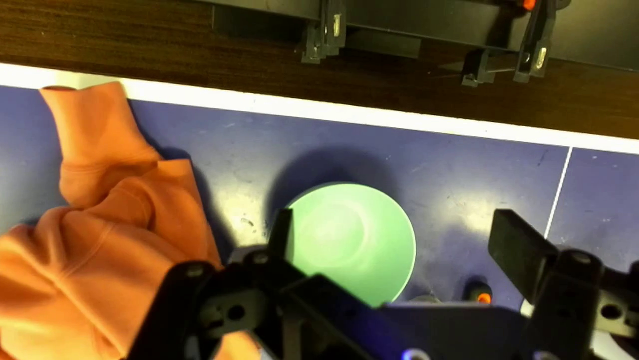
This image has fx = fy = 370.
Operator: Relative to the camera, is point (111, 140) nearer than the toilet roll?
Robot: not in the image
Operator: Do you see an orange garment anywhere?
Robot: yes
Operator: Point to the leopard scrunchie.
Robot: not in the image
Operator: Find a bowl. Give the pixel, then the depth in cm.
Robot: (352, 237), 46.6 cm
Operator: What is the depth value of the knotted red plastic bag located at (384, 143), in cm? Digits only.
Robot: no knotted red plastic bag visible
